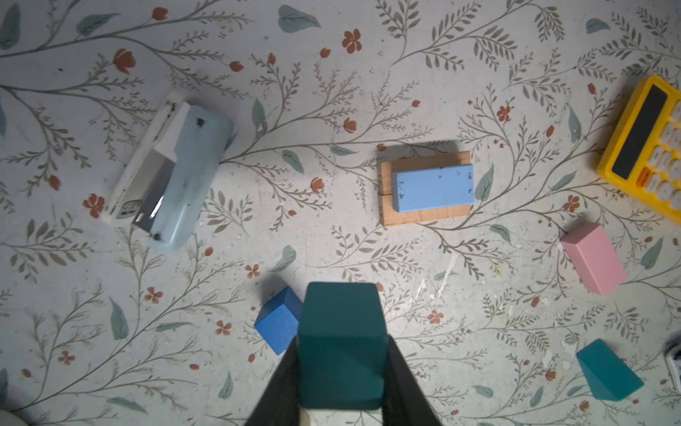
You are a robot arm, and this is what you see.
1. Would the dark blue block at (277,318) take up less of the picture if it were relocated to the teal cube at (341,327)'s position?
no
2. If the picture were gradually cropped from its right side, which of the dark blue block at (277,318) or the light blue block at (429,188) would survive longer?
the dark blue block
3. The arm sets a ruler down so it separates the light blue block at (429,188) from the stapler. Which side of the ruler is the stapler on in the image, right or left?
left
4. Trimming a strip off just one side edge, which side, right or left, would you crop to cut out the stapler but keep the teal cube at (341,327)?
left
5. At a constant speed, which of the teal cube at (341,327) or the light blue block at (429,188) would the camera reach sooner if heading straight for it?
the teal cube
